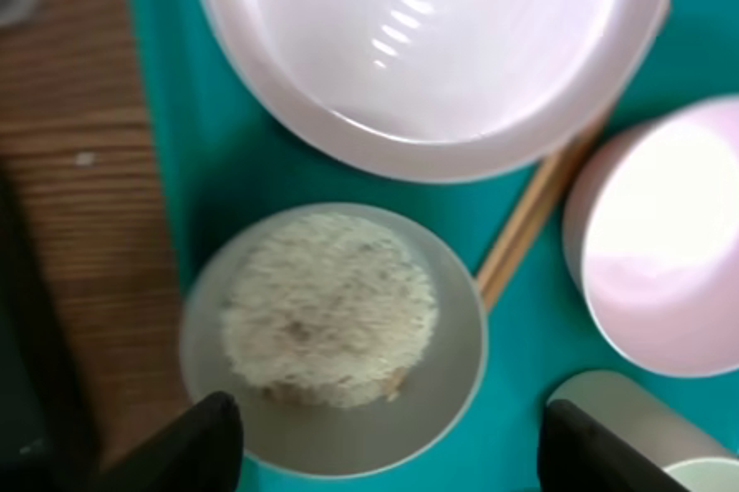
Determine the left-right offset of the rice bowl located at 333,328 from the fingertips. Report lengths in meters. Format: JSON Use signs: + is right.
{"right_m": -0.027}
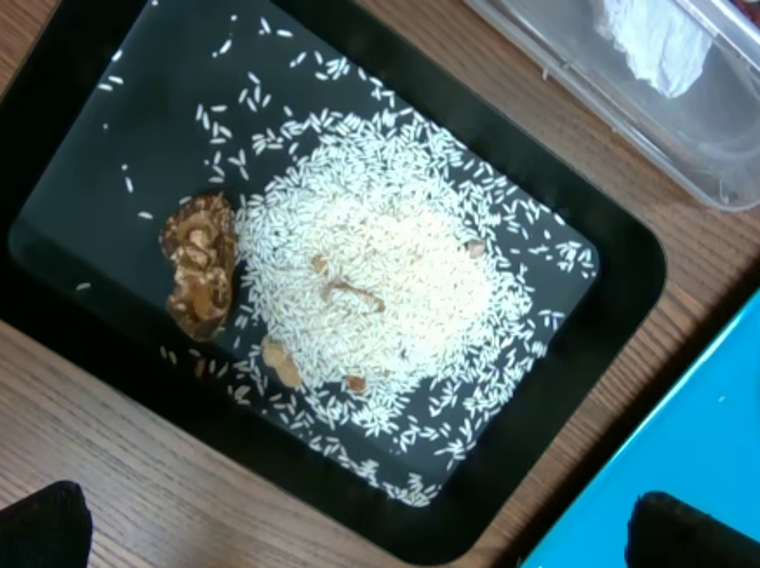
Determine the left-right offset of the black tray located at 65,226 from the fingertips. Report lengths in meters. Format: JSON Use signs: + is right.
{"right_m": -0.137}
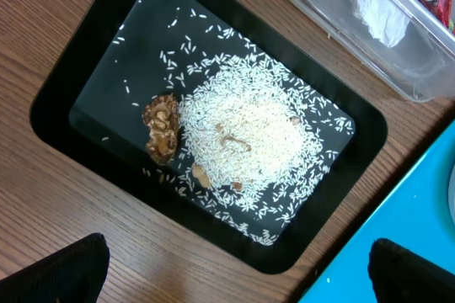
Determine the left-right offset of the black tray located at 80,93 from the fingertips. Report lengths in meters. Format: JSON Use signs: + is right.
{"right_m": -0.150}
